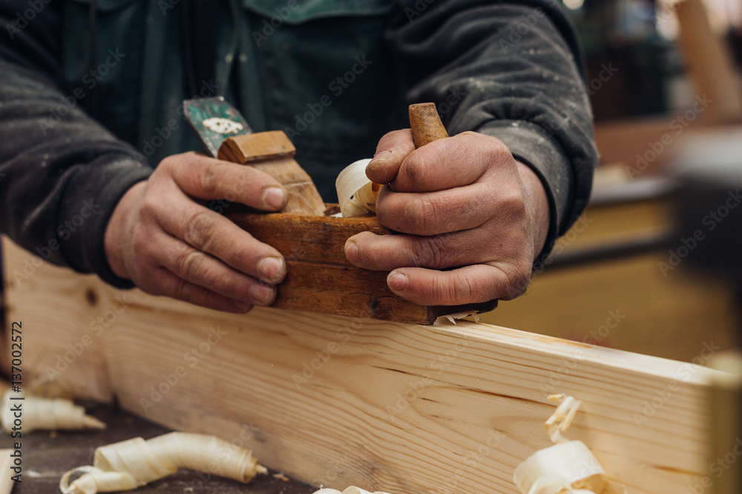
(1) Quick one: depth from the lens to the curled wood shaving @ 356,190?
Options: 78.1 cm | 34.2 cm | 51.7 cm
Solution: 51.7 cm
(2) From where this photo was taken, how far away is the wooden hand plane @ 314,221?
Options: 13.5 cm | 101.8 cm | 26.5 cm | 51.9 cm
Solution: 51.9 cm
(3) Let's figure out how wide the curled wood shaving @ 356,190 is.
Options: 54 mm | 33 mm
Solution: 33 mm
